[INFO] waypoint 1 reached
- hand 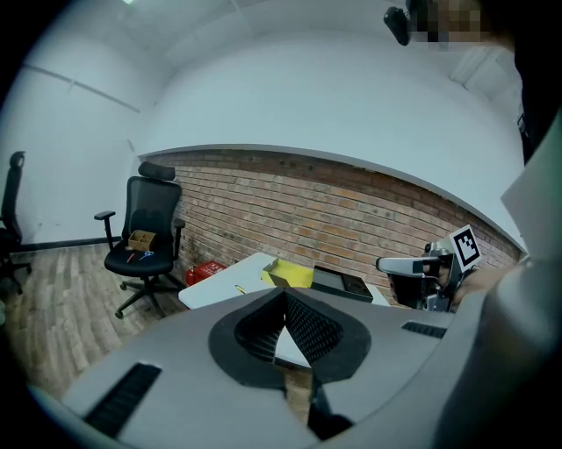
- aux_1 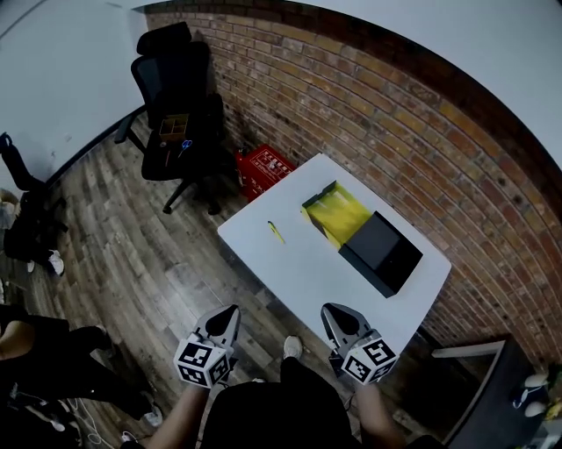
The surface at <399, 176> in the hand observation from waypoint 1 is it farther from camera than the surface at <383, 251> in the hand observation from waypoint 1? no
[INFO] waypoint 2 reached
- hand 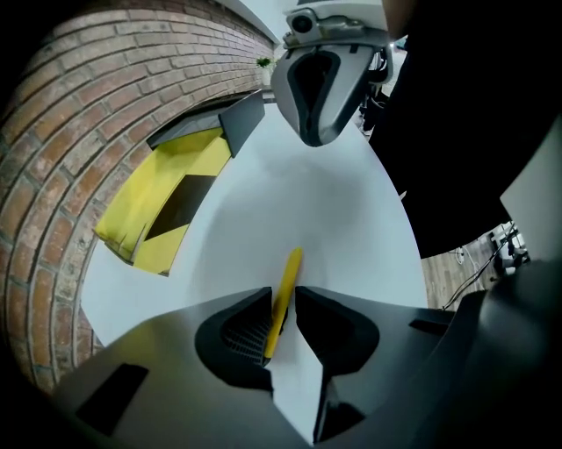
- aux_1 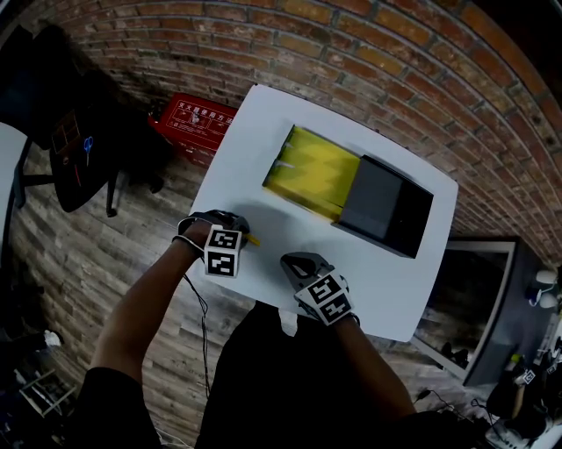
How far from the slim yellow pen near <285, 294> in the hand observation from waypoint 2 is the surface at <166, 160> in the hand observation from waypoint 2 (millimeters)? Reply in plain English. About 372 millimeters apart.
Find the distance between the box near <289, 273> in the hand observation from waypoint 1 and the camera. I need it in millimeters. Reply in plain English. It's 660 millimeters away.
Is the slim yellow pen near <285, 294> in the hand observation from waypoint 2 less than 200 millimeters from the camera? yes
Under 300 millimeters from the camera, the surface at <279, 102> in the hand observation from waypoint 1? no
